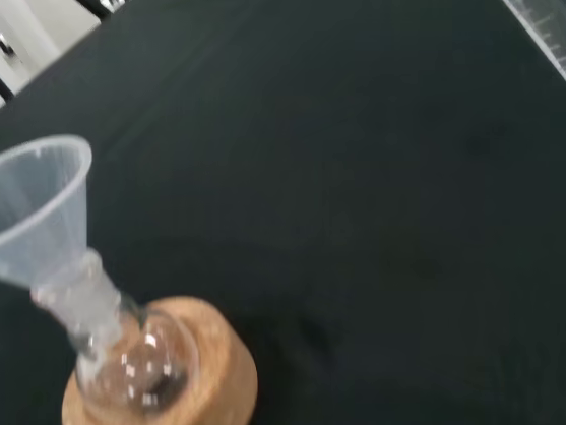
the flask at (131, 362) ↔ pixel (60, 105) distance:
0.417 meters
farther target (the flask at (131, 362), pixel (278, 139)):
pixel (278, 139)
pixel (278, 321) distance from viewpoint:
0.297 meters
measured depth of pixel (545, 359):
0.235 meters
